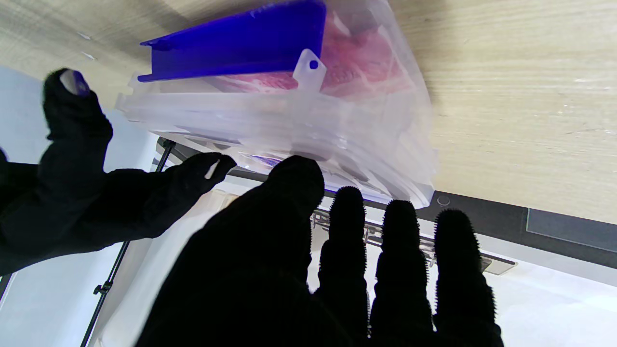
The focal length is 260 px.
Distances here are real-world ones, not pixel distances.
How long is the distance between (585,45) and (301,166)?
5.27 inches

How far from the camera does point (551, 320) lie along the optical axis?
36.5 centimetres

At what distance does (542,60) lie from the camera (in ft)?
0.415

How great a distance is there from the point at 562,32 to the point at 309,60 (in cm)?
10.9

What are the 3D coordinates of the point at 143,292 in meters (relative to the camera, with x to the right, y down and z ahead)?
(-0.589, 0.402, 0.890)

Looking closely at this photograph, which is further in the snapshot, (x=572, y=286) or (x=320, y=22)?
(x=572, y=286)

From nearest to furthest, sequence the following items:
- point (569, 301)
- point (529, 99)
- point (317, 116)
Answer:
point (317, 116) → point (529, 99) → point (569, 301)

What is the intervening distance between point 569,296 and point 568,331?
0.152 ft

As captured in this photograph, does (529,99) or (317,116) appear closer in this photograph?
(317,116)

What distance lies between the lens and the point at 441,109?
0.196 metres

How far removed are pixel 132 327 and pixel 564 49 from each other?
1166mm

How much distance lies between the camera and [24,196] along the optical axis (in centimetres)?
12.7

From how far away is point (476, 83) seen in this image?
157 mm

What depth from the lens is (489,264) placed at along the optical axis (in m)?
0.418

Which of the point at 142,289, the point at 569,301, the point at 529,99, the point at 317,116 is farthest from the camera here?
the point at 142,289

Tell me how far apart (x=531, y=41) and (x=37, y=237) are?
0.868 feet

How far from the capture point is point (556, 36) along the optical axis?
11.2 centimetres

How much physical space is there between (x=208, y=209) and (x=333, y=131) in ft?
2.872

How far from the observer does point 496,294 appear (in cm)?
40.0

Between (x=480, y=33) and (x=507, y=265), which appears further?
(x=507, y=265)

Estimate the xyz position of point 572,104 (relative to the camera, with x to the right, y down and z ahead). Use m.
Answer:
(0.148, -0.040, 0.150)

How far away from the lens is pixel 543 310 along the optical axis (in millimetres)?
372

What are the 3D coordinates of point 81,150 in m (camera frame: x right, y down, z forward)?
(-0.101, -0.010, 0.112)
